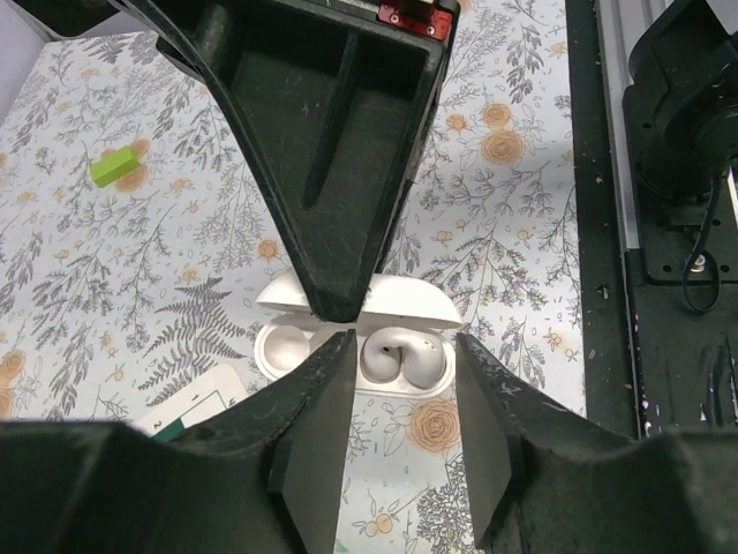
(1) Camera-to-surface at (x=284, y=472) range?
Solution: ~64 millimeters
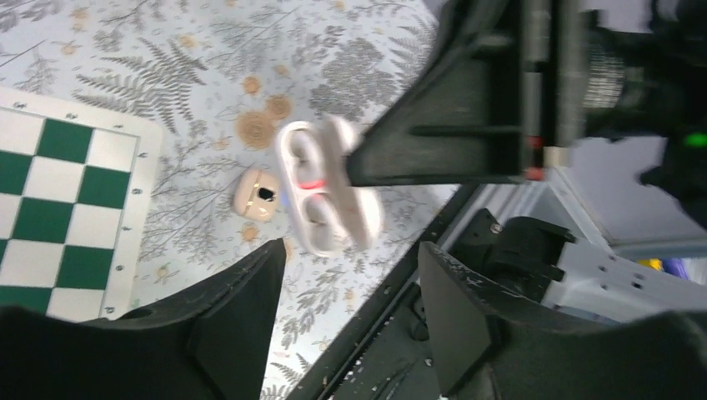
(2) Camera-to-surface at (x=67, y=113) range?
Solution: ~331 millimeters
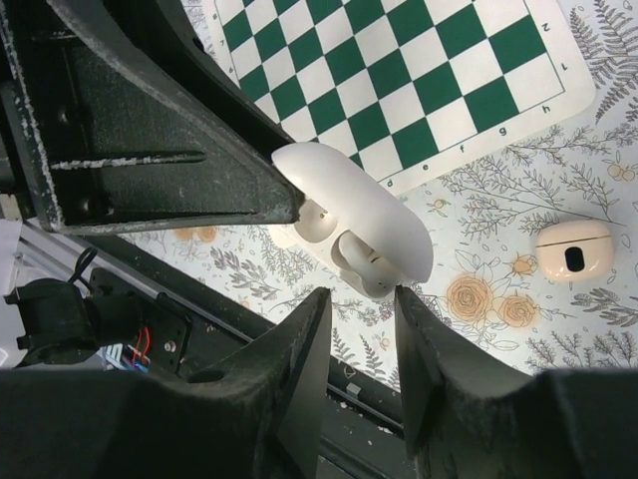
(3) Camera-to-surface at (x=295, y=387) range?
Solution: ~80 millimeters
